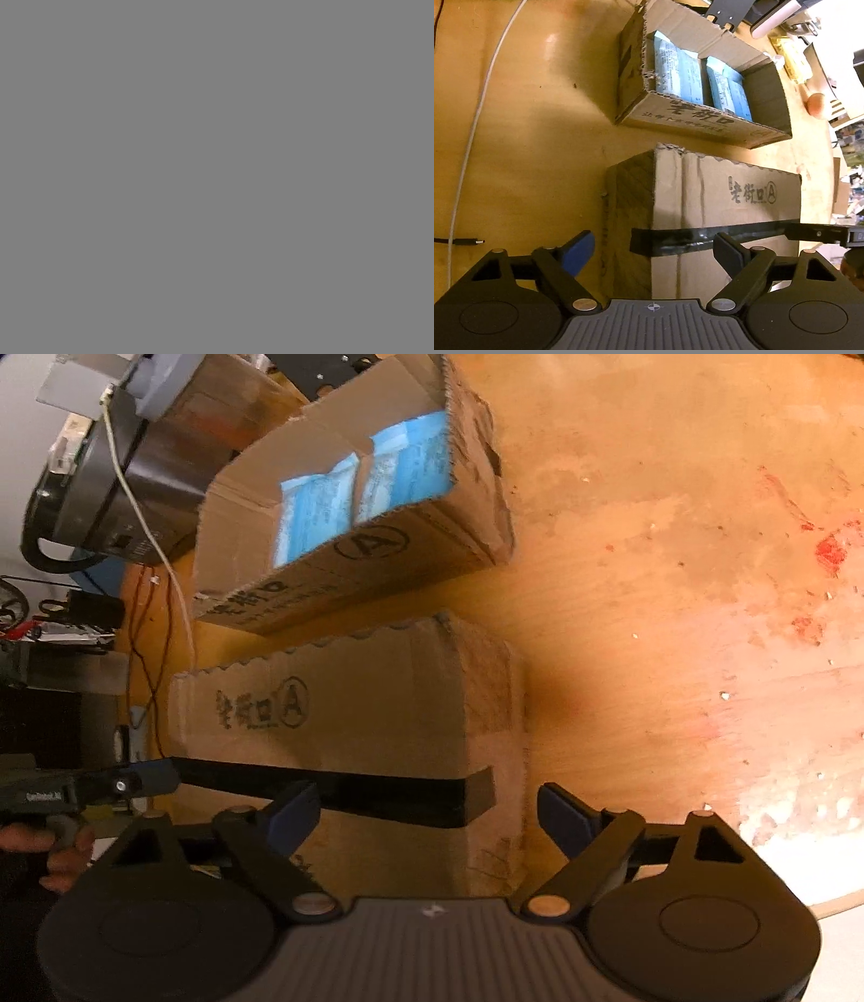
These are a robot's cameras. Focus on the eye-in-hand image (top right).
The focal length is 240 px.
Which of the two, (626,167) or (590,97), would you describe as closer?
(626,167)

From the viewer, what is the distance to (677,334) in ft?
0.156

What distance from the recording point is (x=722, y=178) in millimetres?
181

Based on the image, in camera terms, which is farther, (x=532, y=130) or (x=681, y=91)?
(x=681, y=91)

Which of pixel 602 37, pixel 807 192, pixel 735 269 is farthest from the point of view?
pixel 807 192

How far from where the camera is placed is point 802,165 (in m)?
0.445

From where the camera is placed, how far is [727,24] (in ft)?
0.944

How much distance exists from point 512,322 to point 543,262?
3.6 cm

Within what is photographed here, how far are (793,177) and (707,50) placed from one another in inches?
8.00

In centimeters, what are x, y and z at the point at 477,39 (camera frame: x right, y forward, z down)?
(-18.1, 16.5, -14.3)

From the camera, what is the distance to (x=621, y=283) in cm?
17.0

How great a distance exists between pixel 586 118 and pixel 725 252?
174 millimetres

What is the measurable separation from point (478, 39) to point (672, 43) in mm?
231

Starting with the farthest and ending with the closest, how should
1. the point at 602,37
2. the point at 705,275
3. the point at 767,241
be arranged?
the point at 602,37 → the point at 767,241 → the point at 705,275

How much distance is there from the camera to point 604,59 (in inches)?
9.31

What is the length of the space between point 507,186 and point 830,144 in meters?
0.846

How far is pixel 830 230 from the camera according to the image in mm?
170

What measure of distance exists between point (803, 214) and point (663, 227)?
42.9 cm

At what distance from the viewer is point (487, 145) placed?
169 mm

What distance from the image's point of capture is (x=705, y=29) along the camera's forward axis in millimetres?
244

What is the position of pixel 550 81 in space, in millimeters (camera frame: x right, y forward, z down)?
(-97, 205, -92)

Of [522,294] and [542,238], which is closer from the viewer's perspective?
[522,294]

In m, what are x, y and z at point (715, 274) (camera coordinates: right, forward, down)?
(0.051, 0.165, 0.077)
